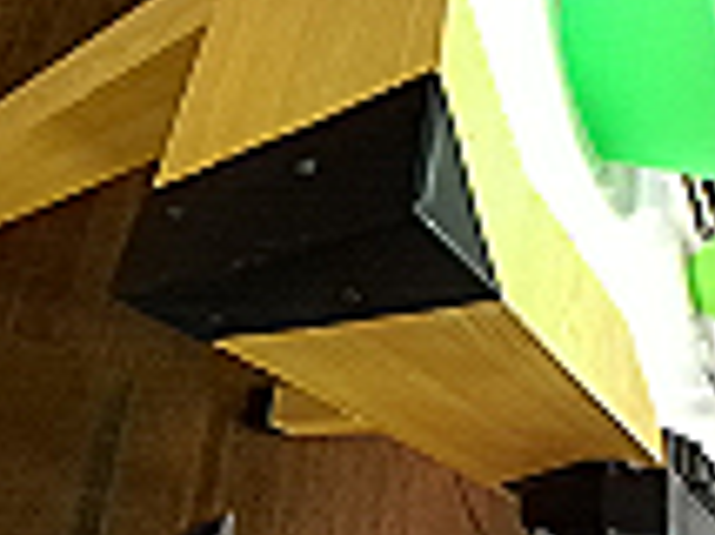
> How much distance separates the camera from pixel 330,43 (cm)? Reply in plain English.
In this image, the depth of pixel 330,43 is roughly 23 cm.
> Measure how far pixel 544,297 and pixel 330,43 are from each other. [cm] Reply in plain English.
The distance of pixel 544,297 from pixel 330,43 is about 12 cm.
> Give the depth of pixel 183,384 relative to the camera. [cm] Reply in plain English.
In this image, the depth of pixel 183,384 is roughly 106 cm.
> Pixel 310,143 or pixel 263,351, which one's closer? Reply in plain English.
For pixel 263,351 versus pixel 310,143, closer to the camera is pixel 310,143.
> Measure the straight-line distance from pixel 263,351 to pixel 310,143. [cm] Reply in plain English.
Taking depth into account, pixel 263,351 and pixel 310,143 are 11 cm apart.
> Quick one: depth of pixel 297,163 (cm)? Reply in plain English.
Along the camera's viewing axis, pixel 297,163 is 20 cm out.
